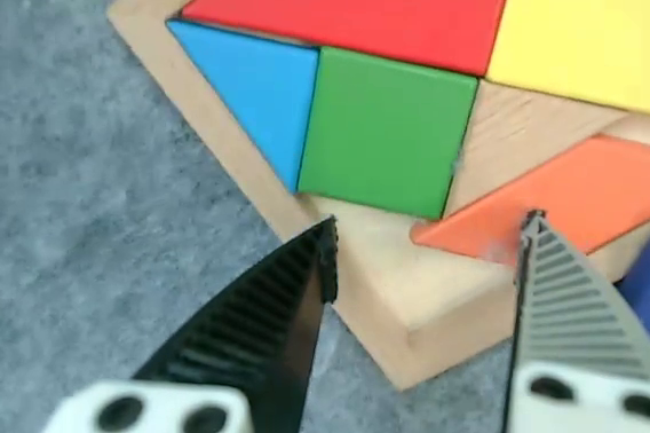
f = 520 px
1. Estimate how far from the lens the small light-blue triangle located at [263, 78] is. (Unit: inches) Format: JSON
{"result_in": 4.6}
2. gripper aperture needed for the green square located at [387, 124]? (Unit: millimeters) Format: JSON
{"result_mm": 35}
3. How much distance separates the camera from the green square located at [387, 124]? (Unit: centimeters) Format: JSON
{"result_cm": 11.7}
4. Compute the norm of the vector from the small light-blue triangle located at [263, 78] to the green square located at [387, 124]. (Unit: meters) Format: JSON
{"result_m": 0.030}
